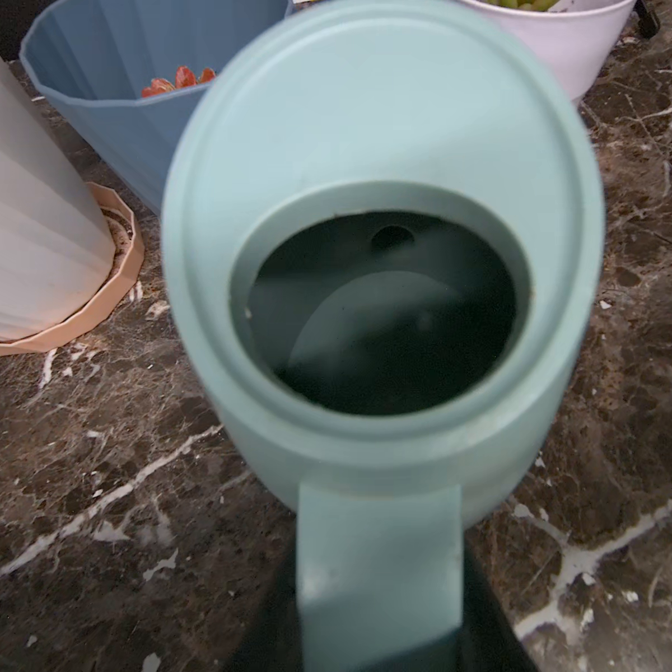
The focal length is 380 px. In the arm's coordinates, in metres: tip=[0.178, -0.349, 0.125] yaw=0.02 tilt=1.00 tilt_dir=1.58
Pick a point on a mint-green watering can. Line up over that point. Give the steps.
Mint-green watering can: pixel (361, 134)
Where the gripper would land: (381, 551)
Error right in the picture ≈ -0.006 m
Error up in the picture ≈ 0.066 m
Picture right, in the arm's axes = (cos(yaw), sin(yaw)) = (cos(0.02), sin(0.02)) = (1.000, 0.020)
Picture up, in the arm's axes = (-sin(yaw), cos(yaw)) = (-0.020, 1.000)
Move = error right * picture right + error up * picture up = -0.006 * (1.000, 0.020) + 0.066 * (-0.020, 1.000) = (-0.007, 0.066) m
Target = tip + move = (0.178, -0.349) + (-0.007, 0.066) = (0.171, -0.283) m
Length of the move = sqrt((-0.007)^2 + 0.066^2) = 0.066 m
Already lined up (within 0.02 m)? 0.066 >= 0.02, so no
